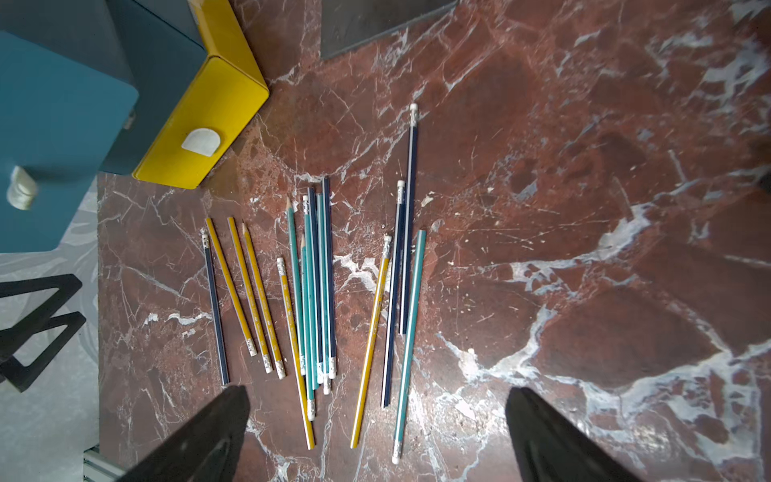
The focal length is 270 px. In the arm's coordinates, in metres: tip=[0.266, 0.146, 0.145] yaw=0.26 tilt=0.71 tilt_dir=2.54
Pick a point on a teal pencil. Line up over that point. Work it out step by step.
Teal pencil: pixel (421, 233)
Where the gripper would land: (463, 319)
Gap right in the picture: about -0.033 m
Gap up in the picture: about 0.065 m
Picture right, in the arm's axes = (cos(yaw), sin(yaw)) = (cos(0.26), sin(0.26)) = (0.966, 0.257)
Picture up, in the arm's axes = (-sin(yaw), cos(yaw)) = (-0.257, 0.966)
Move = gap right * picture right + gap up * picture up = -0.033 * (0.966, 0.257) + 0.065 * (-0.257, 0.966) = (-0.049, 0.054) m
New position = tip + move = (0.266, 0.146) + (-0.049, 0.054) = (0.217, 0.200) m
Length of the move = sqrt((-0.049)^2 + 0.054^2) = 0.073 m
Already lined up (within 0.02 m)? 0.073 >= 0.02, so no
